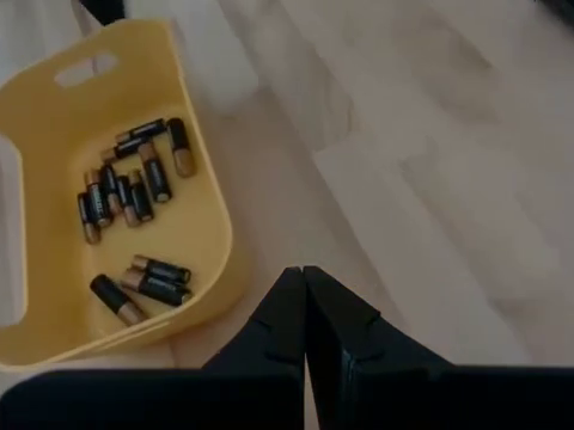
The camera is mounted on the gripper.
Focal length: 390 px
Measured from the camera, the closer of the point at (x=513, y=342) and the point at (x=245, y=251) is the point at (x=513, y=342).
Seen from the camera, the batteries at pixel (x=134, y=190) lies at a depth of 29.1 centimeters.
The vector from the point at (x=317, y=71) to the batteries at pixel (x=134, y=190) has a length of 17.0 centimeters.
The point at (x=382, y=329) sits 7.0 centimeters from the camera.
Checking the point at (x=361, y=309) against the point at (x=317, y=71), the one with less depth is the point at (x=361, y=309).
